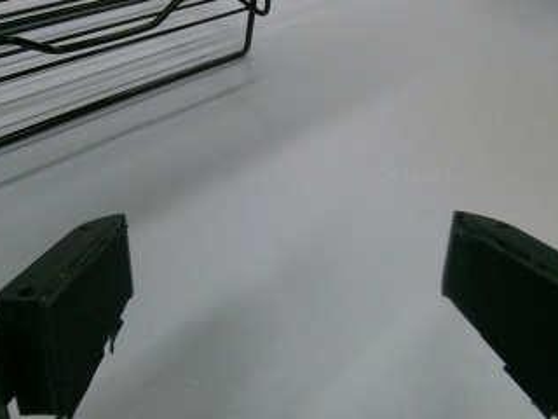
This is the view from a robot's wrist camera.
Let me know the depth of pixel (x=210, y=350). (in centimeters) No need to be exact.
=> 13 centimeters.
Distance of pixel (x=342, y=77) relative to pixel (x=267, y=116)? (in centimeters) No need to be exact.
=> roughly 7 centimeters
Pixel (x=238, y=377) or pixel (x=476, y=100), farther from camera?
=> Pixel (x=476, y=100) is further.
What distance is there between pixel (x=525, y=192) and pixel (x=7, y=131)? (in centimeters) No need to be exact.
=> approx 27 centimeters
